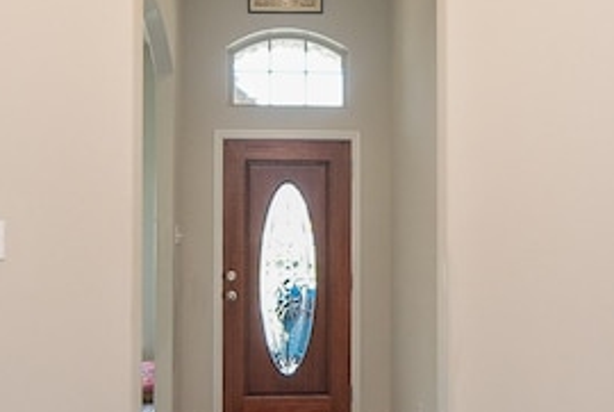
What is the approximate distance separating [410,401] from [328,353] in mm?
1054

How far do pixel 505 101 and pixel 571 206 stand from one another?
1.38 ft

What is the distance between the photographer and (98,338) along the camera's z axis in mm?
2439

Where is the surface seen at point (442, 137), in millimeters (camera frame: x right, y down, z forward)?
(469, -233, 2657)

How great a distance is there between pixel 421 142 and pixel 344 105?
1457 millimetres

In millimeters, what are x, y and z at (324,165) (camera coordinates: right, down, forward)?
(115, -280, 5349)

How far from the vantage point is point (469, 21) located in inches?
104

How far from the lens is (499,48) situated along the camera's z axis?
101 inches

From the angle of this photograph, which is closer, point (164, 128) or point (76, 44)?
point (76, 44)

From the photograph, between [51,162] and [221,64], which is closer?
[51,162]

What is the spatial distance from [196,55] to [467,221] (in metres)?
3.24

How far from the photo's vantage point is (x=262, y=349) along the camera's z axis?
5.24 meters

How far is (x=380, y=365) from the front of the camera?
527cm

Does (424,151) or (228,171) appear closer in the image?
(424,151)

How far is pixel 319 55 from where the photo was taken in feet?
17.9

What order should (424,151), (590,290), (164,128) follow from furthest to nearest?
(164,128) > (424,151) > (590,290)

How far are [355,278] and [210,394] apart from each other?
131 centimetres

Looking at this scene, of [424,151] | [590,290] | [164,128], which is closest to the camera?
[590,290]

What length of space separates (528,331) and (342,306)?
2932mm

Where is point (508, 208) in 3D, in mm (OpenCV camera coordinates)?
(656, 12, 2484)

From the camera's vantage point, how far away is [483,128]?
257cm

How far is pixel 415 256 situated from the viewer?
420 cm

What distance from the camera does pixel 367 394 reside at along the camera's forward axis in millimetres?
5237
